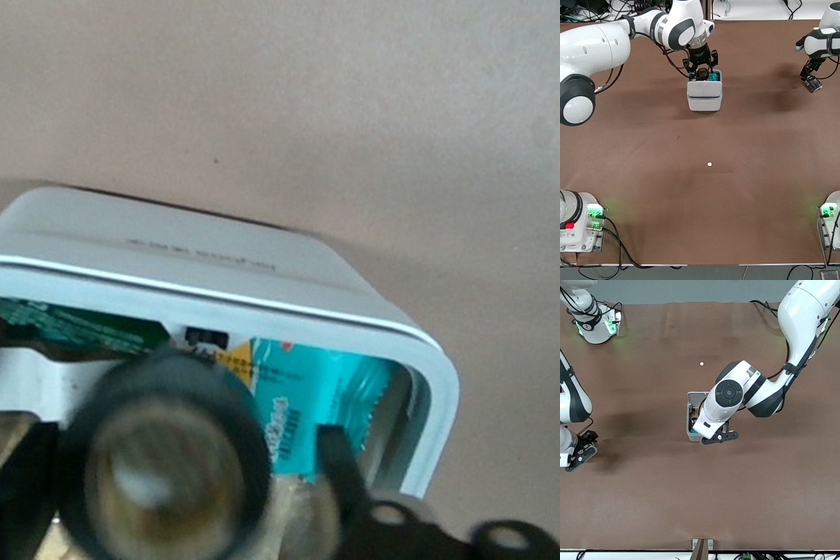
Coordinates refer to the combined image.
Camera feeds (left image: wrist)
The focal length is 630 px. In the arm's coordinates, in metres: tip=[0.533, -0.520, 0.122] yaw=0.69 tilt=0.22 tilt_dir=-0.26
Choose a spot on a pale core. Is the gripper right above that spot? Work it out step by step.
Pale core: pixel (164, 464)
Spot straight below the gripper: (186, 479)
Offset right in the image ≈ -0.006 m
Offset up in the image ≈ 0.015 m
Image right, in the arm's axes = (cos(yaw), sin(yaw)) = (cos(0.69), sin(0.69)) = (0.771, 0.637)
Image up, in the arm's axes = (-sin(yaw), cos(yaw)) = (-0.637, 0.771)
Move = offset right · image right + offset up · image up = -0.006 · (0.771, 0.637) + 0.015 · (-0.637, 0.771) = (-0.014, 0.008) m
Target = tip + move = (0.533, -0.520) + (-0.014, 0.008) = (0.519, -0.512) m
Length of the move = √((-0.014)² + 0.008²) = 0.016 m
Lined up (within 0.02 m)? 0.016 < 0.02, so yes
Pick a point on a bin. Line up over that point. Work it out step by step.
Bin: pixel (171, 272)
Spot straight below the gripper: (186, 479)
Offset right in the image ≈ -0.001 m
Offset up in the image ≈ 0.051 m
Image right, in the arm's axes = (cos(yaw), sin(yaw)) = (cos(0.69), sin(0.69)) = (0.771, 0.637)
Image up, in the arm's axes = (-sin(yaw), cos(yaw)) = (-0.637, 0.771)
Move = offset right · image right + offset up · image up = -0.001 · (0.771, 0.637) + 0.051 · (-0.637, 0.771) = (-0.033, 0.039) m
Target = tip + move = (0.533, -0.520) + (-0.033, 0.039) = (0.500, -0.481) m
Length of the move = √((-0.033)² + 0.039²) = 0.051 m
Lined up to begin with (within 0.02 m)? 0.051 ≥ 0.02, so no
